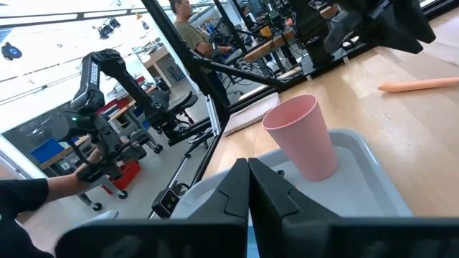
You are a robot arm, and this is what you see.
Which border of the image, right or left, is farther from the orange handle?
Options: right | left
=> left
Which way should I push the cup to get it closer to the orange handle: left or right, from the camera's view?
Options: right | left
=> right
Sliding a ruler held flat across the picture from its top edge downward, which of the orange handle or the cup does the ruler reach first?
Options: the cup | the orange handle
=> the orange handle
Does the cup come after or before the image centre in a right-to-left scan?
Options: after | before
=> before
